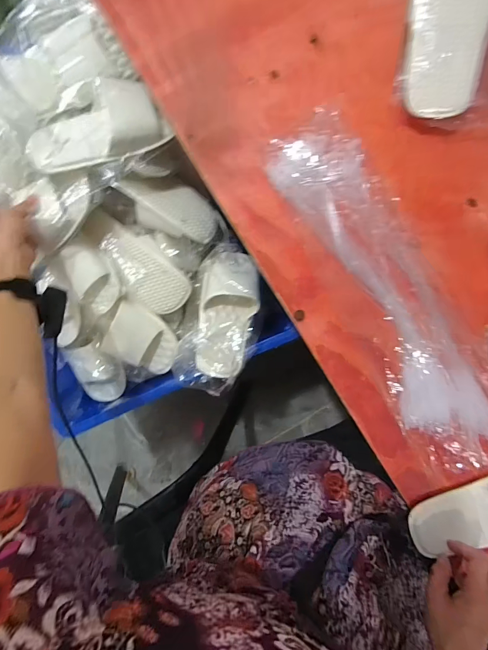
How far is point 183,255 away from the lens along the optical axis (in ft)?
1.953

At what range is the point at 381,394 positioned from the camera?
49.1 cm

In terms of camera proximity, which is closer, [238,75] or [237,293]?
[238,75]

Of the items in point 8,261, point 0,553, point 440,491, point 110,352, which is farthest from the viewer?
point 110,352

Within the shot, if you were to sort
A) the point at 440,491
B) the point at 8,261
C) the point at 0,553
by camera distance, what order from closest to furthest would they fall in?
the point at 0,553
the point at 8,261
the point at 440,491

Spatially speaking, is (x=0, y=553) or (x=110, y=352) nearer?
(x=0, y=553)

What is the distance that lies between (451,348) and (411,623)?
1.204 feet

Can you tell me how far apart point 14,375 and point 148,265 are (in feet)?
1.014

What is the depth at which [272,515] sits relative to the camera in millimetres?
439

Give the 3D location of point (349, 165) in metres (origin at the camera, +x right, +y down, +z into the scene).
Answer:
(0.138, -0.212, 0.468)

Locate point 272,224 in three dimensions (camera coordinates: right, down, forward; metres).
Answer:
(0.037, -0.137, 0.479)

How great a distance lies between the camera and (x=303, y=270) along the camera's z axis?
0.478 meters

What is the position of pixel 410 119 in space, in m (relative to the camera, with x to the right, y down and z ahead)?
(0.217, -0.272, 0.469)

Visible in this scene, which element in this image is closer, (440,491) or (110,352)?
(440,491)

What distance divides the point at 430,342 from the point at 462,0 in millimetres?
406

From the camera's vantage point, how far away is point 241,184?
47.4 centimetres

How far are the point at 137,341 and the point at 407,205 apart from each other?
47.4 cm

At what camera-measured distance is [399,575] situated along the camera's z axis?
52.9 cm

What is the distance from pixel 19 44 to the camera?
46.1 centimetres

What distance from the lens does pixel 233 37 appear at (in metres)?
0.466

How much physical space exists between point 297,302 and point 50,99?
1.583 feet

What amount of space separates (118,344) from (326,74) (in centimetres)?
51.9

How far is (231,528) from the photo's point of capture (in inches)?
16.89
